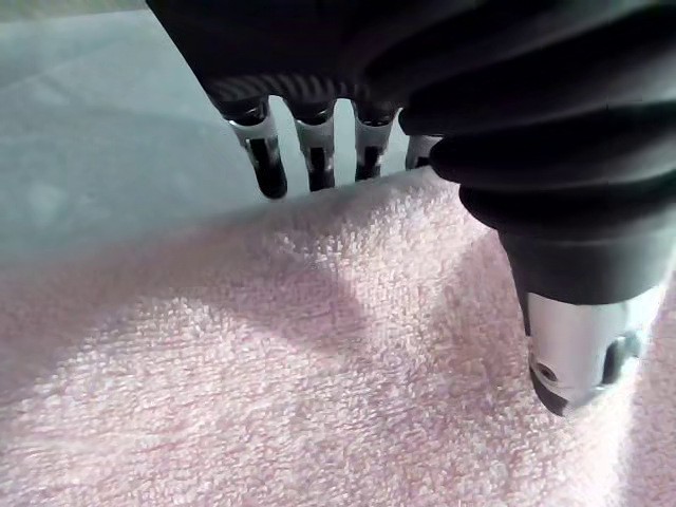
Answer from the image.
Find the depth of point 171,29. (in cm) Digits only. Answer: 7.2
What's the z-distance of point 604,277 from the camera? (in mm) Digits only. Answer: 60
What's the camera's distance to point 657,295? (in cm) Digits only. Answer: 6.5
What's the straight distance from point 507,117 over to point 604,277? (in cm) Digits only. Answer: 3.5
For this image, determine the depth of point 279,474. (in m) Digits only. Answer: 0.105
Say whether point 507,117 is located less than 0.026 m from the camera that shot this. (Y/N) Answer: N
